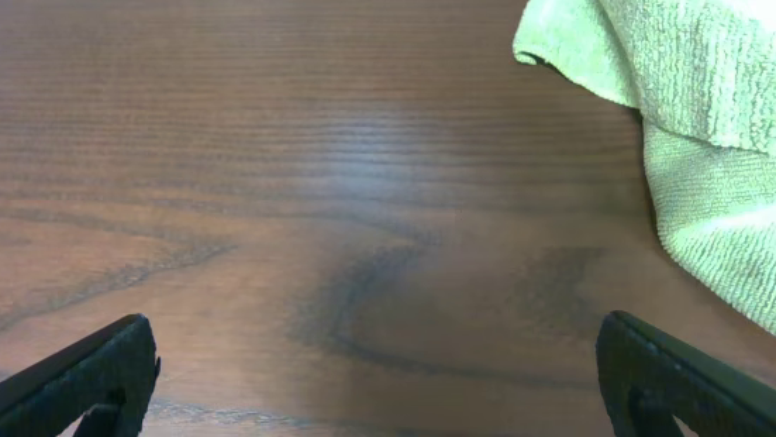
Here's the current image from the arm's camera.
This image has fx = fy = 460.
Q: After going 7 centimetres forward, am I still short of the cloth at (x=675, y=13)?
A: yep
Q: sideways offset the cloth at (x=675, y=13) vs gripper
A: right: 119 millimetres
